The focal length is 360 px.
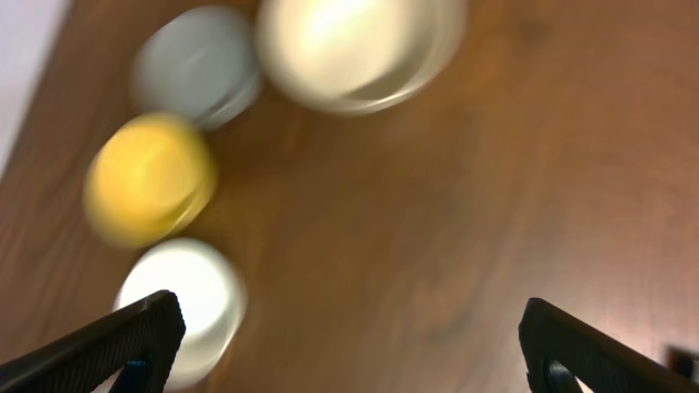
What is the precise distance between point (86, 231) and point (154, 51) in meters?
0.219

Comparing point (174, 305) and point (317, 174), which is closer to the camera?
point (174, 305)

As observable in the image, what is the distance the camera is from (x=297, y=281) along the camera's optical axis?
35.9 centimetres

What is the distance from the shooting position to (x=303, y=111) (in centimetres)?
38.2

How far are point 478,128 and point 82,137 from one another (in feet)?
1.489

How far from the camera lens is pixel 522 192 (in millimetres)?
337

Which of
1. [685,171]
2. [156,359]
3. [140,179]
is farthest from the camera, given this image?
[140,179]

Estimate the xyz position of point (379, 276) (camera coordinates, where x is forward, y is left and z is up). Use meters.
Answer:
(0.347, -0.033, -0.080)

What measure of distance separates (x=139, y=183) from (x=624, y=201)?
0.494 meters

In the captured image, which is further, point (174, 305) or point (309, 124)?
point (309, 124)

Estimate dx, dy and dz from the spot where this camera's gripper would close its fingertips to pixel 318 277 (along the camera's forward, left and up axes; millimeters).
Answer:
(261, 28, -48)

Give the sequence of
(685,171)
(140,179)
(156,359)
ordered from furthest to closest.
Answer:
1. (140,179)
2. (685,171)
3. (156,359)

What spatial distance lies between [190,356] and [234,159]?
0.686 ft

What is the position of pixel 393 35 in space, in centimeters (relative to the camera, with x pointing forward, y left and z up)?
(36.9, -5.0, 16.7)

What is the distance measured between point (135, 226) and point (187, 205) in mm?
57

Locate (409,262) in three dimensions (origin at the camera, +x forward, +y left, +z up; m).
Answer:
(0.345, -0.061, -0.066)

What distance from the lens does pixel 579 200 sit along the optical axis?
0.328m

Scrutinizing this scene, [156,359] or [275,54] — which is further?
[275,54]

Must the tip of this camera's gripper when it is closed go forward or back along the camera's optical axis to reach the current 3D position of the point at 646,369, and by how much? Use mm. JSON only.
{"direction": "back", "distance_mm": 37}

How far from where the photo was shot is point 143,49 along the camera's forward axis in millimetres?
424

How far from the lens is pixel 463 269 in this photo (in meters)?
0.336

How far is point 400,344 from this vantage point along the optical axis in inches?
13.24

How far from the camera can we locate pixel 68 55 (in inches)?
17.32

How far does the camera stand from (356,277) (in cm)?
35.0

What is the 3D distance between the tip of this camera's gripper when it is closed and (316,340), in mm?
278

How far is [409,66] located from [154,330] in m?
0.333

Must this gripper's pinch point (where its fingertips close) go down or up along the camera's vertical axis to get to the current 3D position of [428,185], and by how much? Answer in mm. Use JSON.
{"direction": "up", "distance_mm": 45}
